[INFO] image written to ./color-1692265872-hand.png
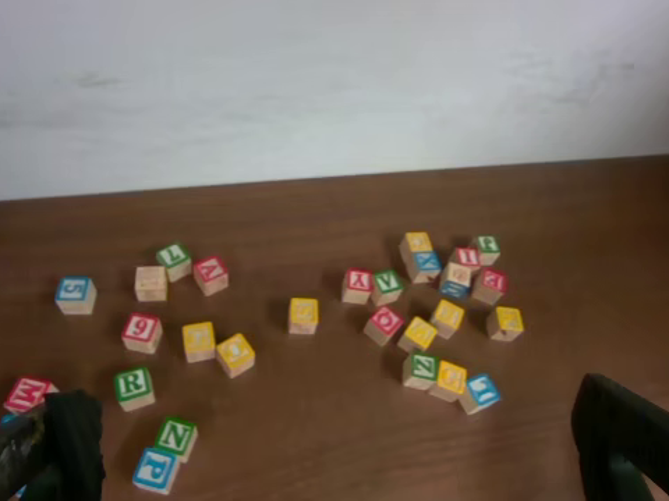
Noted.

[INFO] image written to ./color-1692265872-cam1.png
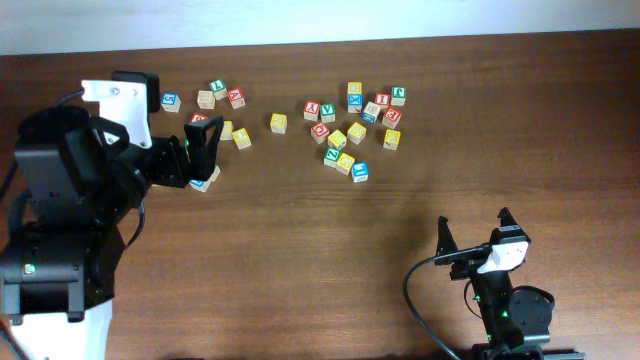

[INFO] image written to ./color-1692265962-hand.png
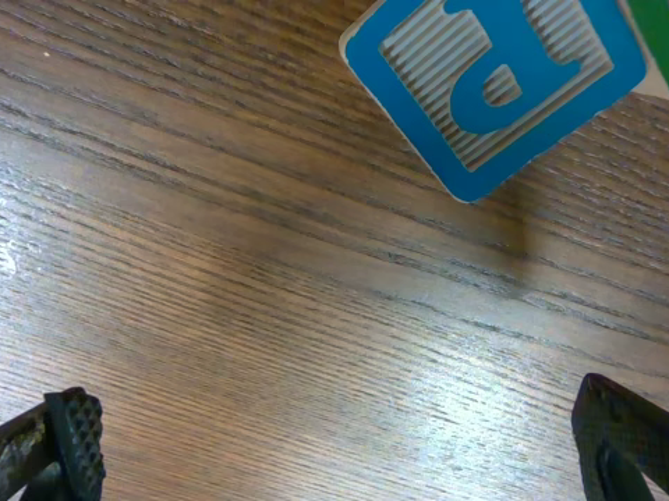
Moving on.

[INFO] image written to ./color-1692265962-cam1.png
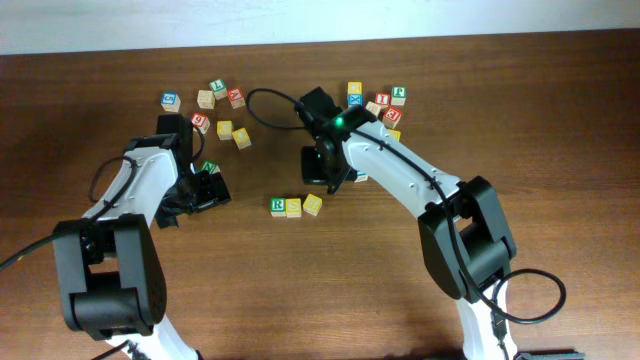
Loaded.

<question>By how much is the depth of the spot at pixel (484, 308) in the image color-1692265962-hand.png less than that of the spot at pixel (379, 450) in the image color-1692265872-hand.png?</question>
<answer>35.8 cm</answer>
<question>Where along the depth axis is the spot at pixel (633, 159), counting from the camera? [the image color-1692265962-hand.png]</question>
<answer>9.5 cm</answer>
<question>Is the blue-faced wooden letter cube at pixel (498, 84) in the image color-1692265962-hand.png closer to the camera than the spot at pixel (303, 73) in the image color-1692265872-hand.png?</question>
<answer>Yes</answer>
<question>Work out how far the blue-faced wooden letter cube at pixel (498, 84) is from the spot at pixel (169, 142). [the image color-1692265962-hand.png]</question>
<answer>6.6 cm</answer>
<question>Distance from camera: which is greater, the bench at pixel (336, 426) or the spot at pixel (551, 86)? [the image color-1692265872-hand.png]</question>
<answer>The spot at pixel (551, 86)</answer>
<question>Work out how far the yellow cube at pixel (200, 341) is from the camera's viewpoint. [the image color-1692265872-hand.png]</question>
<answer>47.2 cm</answer>
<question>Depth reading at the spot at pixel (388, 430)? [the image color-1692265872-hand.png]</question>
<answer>48.3 cm</answer>
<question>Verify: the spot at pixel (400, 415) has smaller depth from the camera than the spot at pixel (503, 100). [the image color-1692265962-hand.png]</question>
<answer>No</answer>
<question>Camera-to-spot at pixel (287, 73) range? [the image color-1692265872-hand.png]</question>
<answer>53.1 cm</answer>
